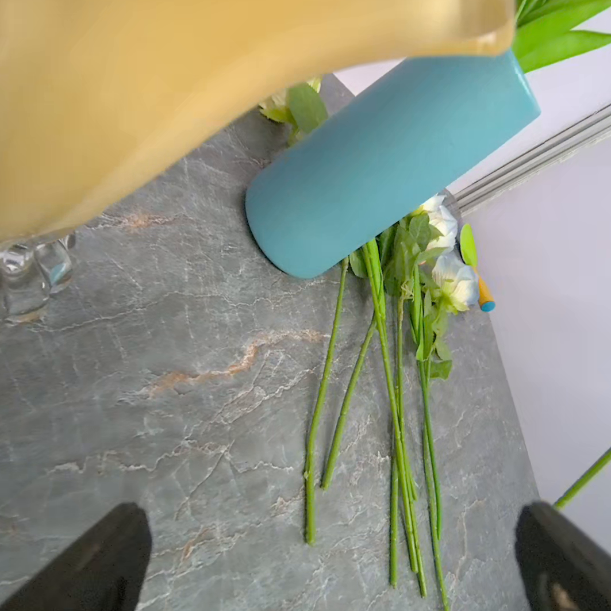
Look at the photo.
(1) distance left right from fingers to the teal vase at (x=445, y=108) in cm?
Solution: 7.2 cm to the right
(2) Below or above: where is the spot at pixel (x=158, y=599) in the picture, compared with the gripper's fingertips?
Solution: below
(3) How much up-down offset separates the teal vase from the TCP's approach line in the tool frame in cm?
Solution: 8.1 cm up
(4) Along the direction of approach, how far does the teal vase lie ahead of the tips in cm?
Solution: 19.5 cm
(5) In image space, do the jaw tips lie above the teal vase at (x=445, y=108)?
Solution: no
